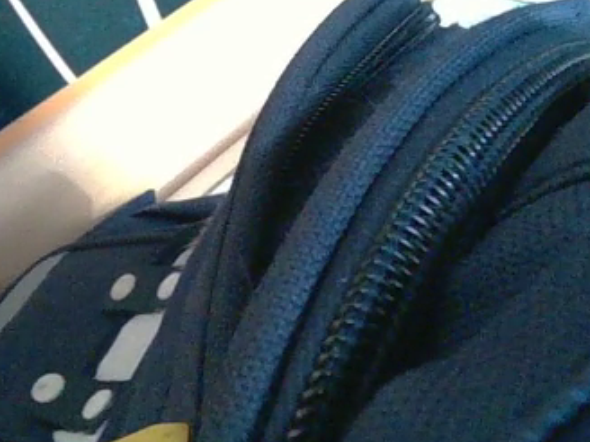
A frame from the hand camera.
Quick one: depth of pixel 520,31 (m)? 0.097 m
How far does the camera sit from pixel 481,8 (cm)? 63.3 cm
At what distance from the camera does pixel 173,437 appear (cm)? 8.5 cm
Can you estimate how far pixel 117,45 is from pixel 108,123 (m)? 0.051 m
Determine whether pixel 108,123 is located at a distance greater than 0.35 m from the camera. yes
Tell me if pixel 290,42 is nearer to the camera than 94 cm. yes
